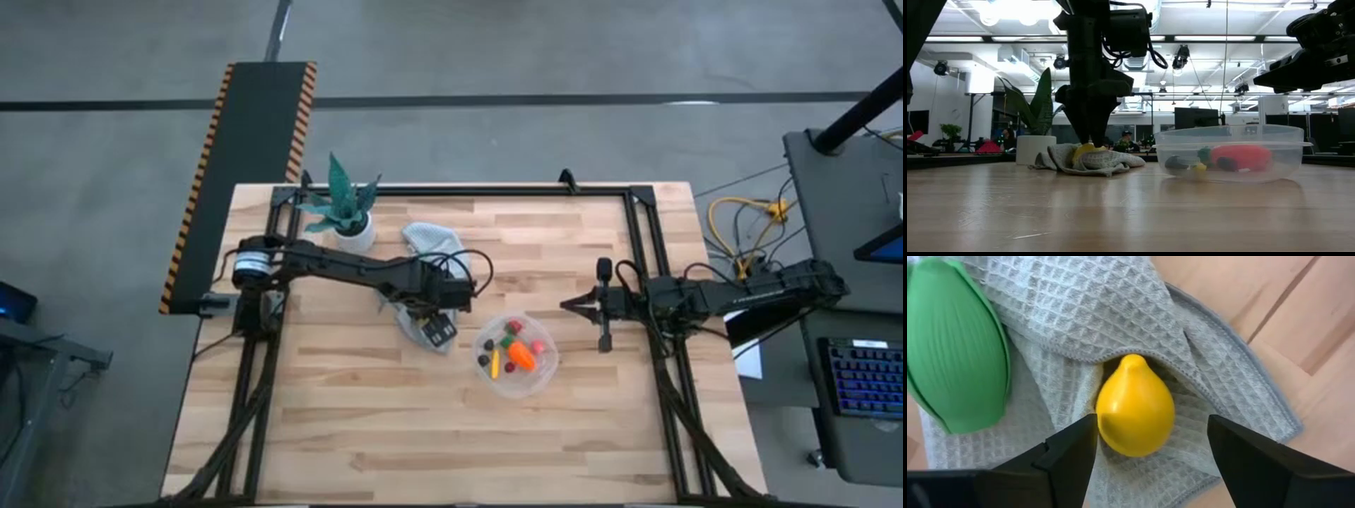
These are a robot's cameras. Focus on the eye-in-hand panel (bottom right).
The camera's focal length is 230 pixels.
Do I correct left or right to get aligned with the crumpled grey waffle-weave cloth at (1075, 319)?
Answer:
left
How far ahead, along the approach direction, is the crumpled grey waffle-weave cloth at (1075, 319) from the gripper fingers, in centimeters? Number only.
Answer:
2.4
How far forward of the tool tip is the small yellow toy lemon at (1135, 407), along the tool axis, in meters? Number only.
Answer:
0.010
